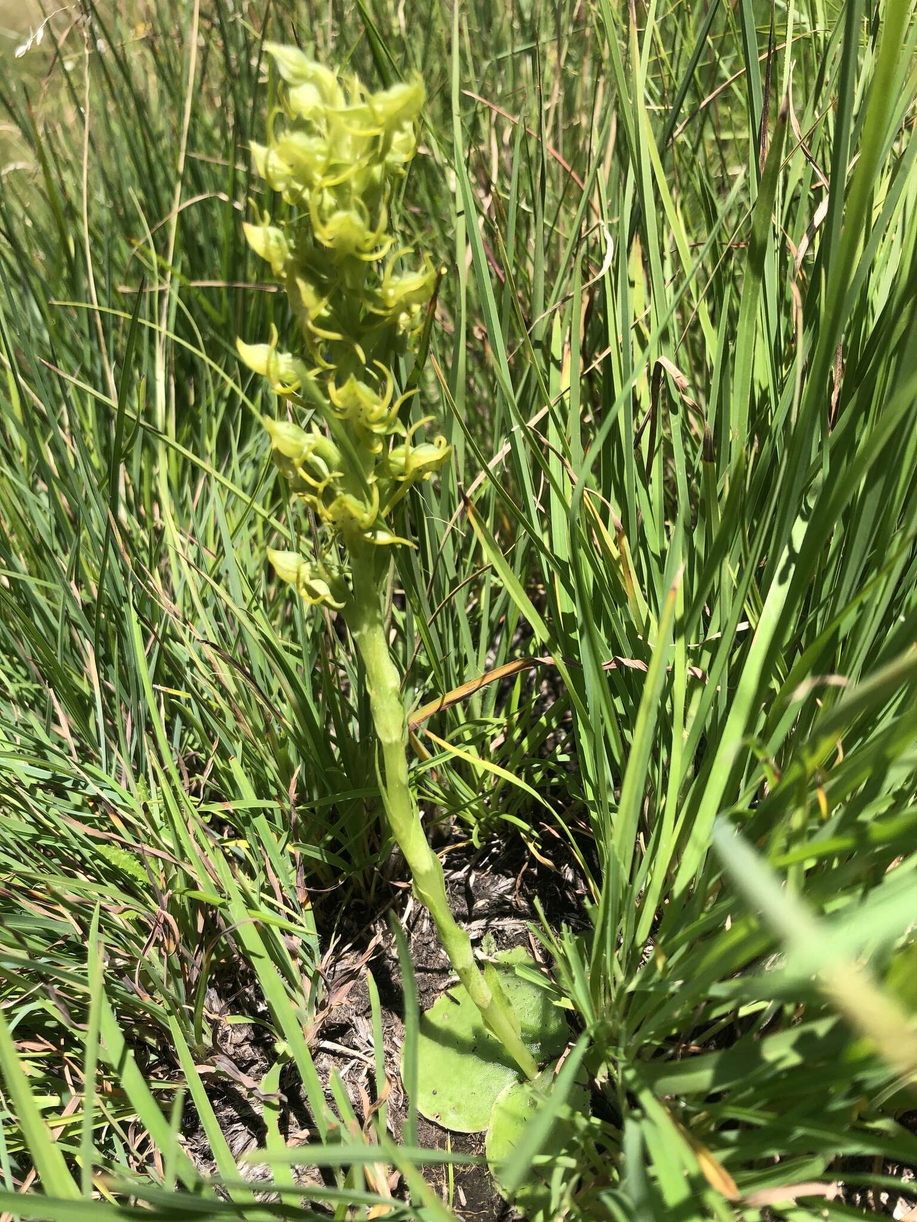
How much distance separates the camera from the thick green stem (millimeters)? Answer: About 190 millimetres.
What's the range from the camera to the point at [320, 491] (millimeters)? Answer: About 171 millimetres.
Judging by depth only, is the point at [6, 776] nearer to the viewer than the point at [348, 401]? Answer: Nope.
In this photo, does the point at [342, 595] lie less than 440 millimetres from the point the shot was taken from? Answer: Yep.
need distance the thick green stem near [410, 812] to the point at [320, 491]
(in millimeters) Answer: About 64 millimetres.
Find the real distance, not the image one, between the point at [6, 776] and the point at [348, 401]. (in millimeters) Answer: About 160 millimetres.
